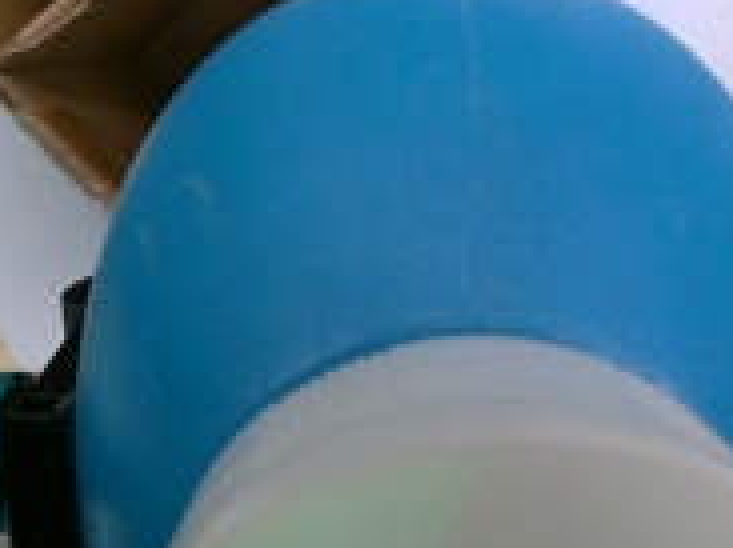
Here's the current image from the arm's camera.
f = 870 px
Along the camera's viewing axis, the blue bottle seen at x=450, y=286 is 7.9 cm out.
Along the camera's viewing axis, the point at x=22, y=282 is 38.1 cm out.
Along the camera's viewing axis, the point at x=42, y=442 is 9.3 cm out.
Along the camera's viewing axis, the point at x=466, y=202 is 8.2 cm out.
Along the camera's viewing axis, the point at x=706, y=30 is 35.6 cm out.
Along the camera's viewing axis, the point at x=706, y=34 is 35.6 cm out.
